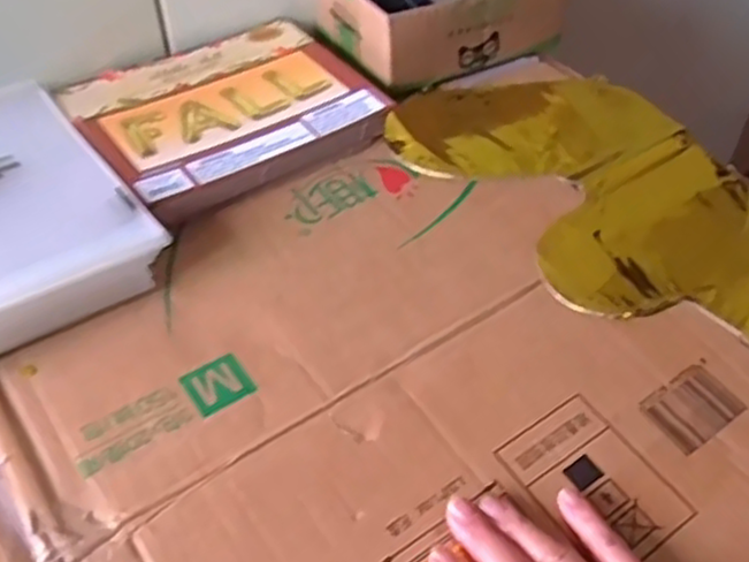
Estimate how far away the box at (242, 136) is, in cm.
60.7
